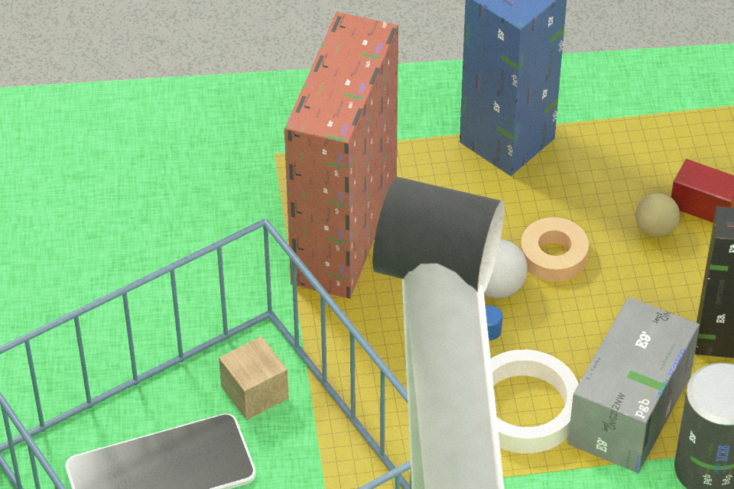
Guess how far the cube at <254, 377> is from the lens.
2.17 meters
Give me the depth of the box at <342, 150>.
2.13 meters
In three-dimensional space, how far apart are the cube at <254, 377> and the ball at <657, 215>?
0.43 meters
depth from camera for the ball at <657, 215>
2.31 meters
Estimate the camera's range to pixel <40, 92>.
2.46 meters
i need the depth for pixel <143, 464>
2.16 meters
